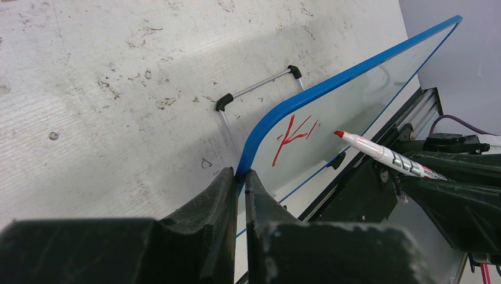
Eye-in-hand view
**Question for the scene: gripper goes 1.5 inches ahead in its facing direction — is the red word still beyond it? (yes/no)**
no

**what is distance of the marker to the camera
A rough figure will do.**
Estimated at 6 inches.

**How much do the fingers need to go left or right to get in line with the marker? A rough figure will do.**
Just about 4 inches right.

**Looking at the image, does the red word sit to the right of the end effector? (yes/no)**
yes

